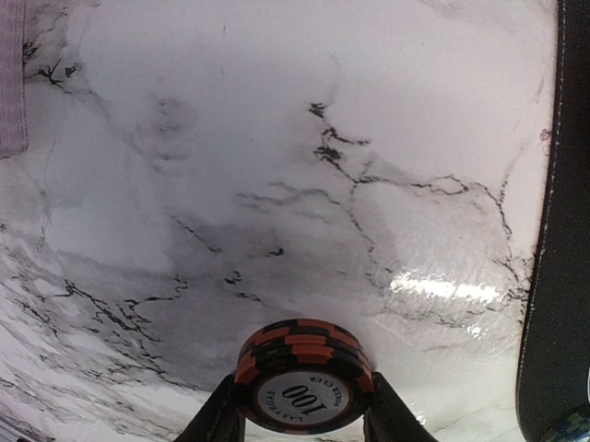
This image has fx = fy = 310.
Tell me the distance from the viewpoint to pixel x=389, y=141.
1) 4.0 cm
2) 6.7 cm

2

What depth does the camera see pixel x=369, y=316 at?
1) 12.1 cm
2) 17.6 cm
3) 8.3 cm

3

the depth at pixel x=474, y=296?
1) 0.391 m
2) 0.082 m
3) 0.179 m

2

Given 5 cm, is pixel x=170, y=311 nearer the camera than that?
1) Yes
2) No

2

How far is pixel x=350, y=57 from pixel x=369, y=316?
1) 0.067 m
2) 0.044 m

1

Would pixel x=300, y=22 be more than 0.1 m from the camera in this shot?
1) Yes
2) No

2

